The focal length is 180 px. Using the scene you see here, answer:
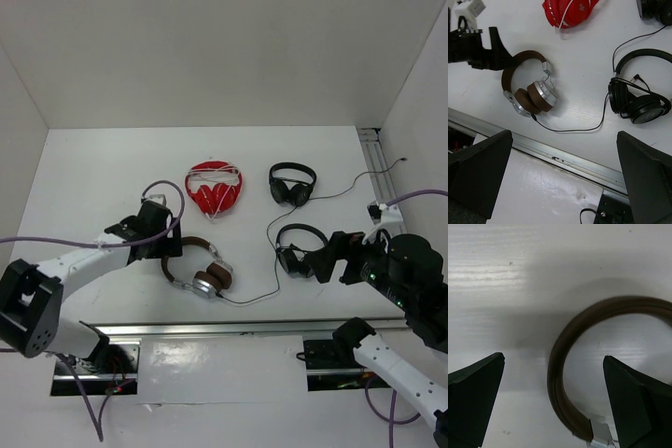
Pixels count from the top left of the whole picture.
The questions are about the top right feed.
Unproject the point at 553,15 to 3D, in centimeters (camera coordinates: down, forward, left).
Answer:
(-24.8, 46.6, 1.7)

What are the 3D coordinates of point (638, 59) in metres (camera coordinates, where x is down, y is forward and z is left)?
(-0.123, 0.414, -0.184)

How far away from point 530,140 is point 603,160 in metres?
0.204

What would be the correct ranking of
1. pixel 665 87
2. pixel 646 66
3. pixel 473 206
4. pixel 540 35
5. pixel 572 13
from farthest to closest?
pixel 540 35 → pixel 572 13 → pixel 646 66 → pixel 665 87 → pixel 473 206

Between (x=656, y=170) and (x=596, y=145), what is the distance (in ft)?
1.140

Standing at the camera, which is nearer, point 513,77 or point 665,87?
point 665,87

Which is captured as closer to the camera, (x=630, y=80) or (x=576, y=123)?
(x=630, y=80)

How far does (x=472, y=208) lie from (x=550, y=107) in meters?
0.358

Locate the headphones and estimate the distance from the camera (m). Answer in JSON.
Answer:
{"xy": [529, 91], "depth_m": 0.442}

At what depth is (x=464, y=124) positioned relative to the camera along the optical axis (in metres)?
0.606

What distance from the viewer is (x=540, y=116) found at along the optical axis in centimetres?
49.9

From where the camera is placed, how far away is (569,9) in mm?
447

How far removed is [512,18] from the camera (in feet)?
2.036

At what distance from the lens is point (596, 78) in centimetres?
45.1

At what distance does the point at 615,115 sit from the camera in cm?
41.3

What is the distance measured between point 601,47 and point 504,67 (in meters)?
0.257

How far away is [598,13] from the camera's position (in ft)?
1.593

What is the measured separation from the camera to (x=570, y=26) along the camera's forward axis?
0.494 meters
